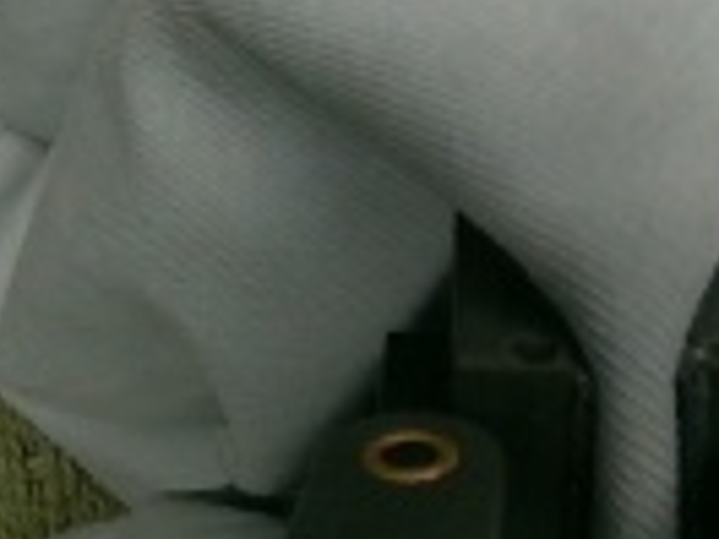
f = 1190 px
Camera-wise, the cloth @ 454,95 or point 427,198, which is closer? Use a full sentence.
The nearer to the camera, of the cloth @ 454,95 and point 427,198, is the cloth @ 454,95.
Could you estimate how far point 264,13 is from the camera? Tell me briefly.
Point 264,13 sits 100 millimetres from the camera.
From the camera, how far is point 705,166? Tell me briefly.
The image puts point 705,166 at a depth of 88 millimetres.
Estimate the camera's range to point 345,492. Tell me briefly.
The distance from the camera to point 345,492 is 72 millimetres.
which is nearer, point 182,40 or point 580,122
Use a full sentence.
When point 182,40 and point 580,122 are compared by distance to the camera, the closer is point 580,122.
